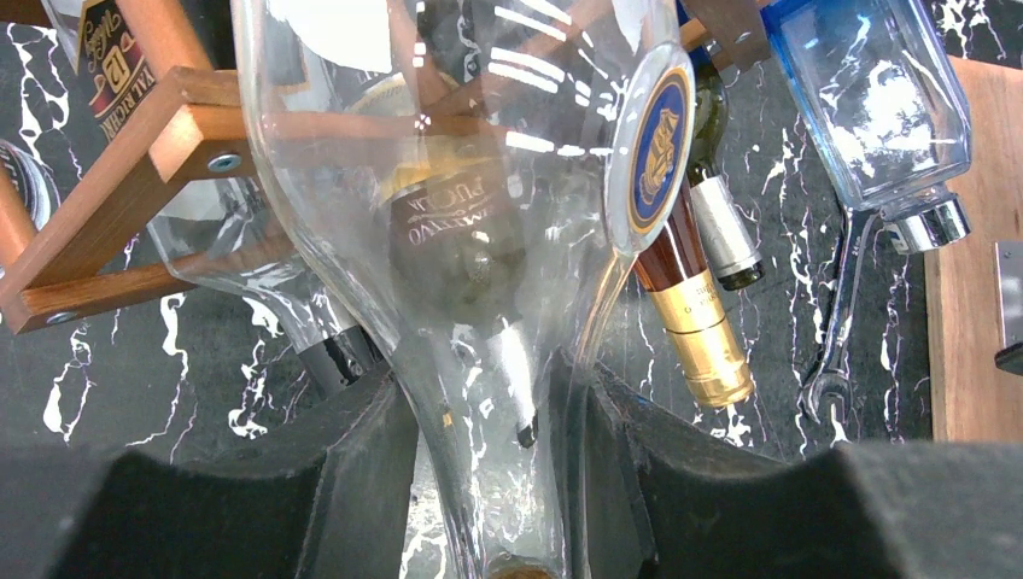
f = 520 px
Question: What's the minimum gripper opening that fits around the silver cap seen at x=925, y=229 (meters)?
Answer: about 0.02 m

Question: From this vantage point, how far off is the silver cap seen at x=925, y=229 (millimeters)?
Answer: about 271 mm

